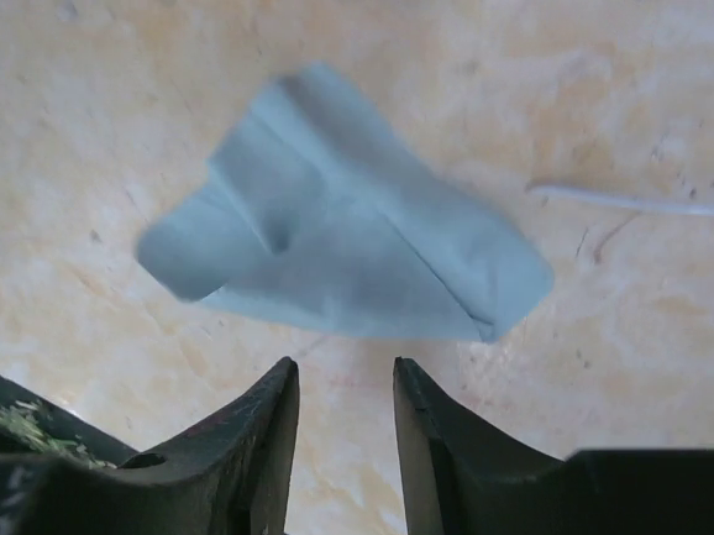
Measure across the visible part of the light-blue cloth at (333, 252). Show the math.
Physical size: about 11.7 cm
Edges: (218, 150), (431, 338)
Size in pixels = sqrt((431 - 218)^2 + (338 - 150)^2) = 284 px
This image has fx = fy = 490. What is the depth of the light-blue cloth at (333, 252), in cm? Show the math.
Distance from the camera = focal length * physical size / size in pixels = 490 * 11.7 / 284 = 20.2 cm
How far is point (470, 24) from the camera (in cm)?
17.7
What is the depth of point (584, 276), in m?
0.190
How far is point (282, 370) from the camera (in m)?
0.131
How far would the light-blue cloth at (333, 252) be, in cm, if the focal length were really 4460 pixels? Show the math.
Distance from the camera = focal length * physical size / size in pixels = 4460 * 11.7 / 284 = 183.7 cm
